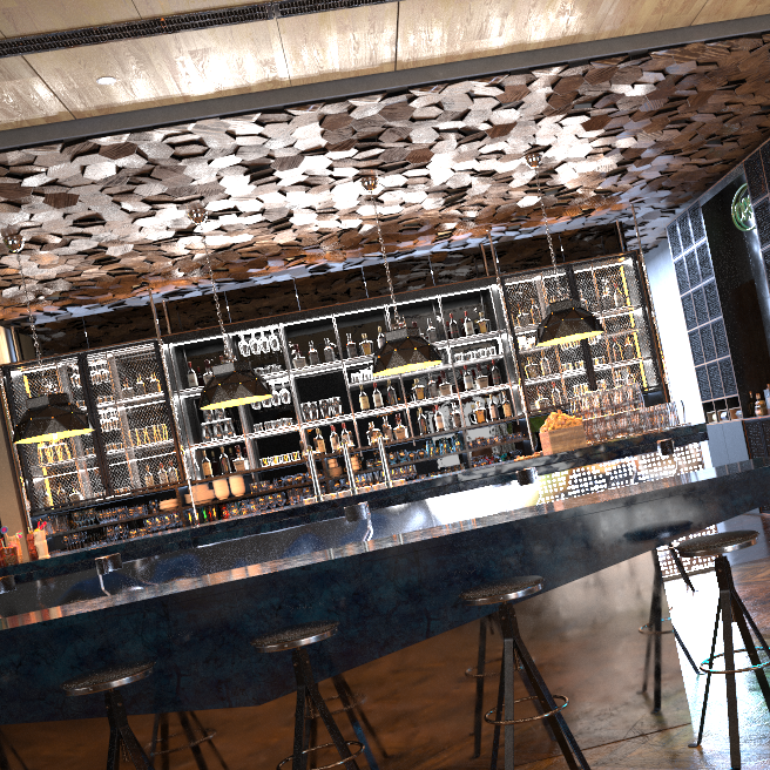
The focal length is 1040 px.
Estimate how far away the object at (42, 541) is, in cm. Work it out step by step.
Opposite edges: (38, 523), (43, 559)
True span ≈ 27.3 cm
Span in the image = √((43 − 38)² + (559 − 523)²) = 36 px
Depth = focal length × true span ÷ span in the image = 1040 × 27.3 ÷ 36 = 788.7 cm
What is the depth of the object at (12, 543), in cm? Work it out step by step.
Opposite edges: (5, 526), (10, 565)
True span ≈ 30.1 cm
Span in the image = √((10 − 5)² + (565 − 526)²) = 39 px
Depth = focal length × true span ÷ span in the image = 1040 × 30.1 ÷ 39 = 802.7 cm
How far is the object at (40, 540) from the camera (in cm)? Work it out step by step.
Opposite edges: (38, 525), (44, 559)
True span ≈ 25.6 cm
Span in the image = √((44 − 38)² + (559 − 525)²) = 35 px
Depth = focal length × true span ÷ span in the image = 1040 × 25.6 ÷ 35 = 760.7 cm
